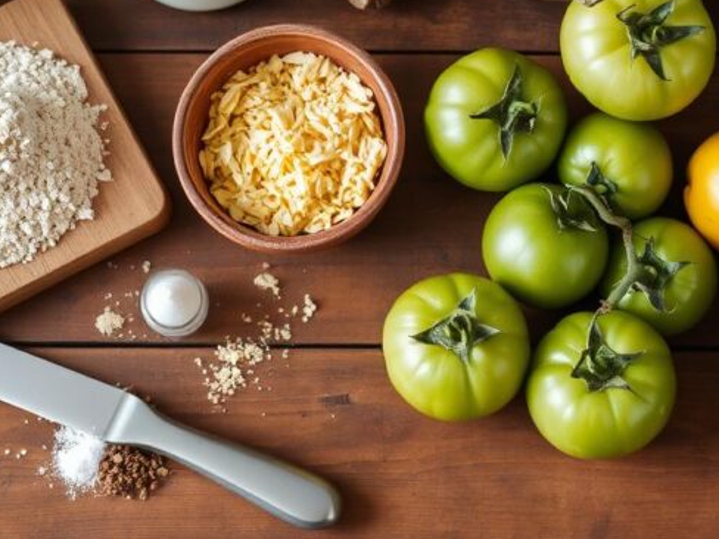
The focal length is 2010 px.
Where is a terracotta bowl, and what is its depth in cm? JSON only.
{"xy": [243, 59], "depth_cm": 97.8}
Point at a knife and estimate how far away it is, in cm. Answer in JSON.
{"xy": [100, 414], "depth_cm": 95.8}
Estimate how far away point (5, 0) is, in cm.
101.6
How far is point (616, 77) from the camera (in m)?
0.920
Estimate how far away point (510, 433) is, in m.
0.980
